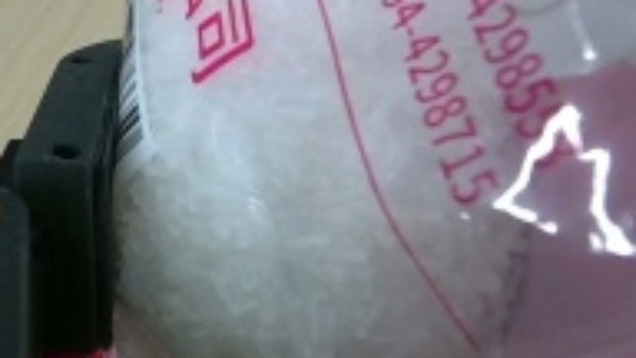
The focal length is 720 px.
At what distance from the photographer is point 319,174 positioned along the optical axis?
6.2 cm

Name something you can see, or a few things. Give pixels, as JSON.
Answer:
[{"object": "bag", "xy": [495, 38]}]

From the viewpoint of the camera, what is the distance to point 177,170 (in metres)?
0.066

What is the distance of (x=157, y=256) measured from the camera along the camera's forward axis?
0.067 meters

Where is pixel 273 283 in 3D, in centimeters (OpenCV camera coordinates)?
(-0.4, 0.9, 6.3)

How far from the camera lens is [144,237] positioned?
6.7 cm

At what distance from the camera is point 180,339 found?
0.067 meters

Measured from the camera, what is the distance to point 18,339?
50 mm

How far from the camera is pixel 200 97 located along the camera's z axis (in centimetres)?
6.6

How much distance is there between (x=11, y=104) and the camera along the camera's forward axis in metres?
0.305

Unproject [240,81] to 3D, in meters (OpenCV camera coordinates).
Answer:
(-0.007, -0.009, 0.065)

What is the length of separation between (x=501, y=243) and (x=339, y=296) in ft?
0.044
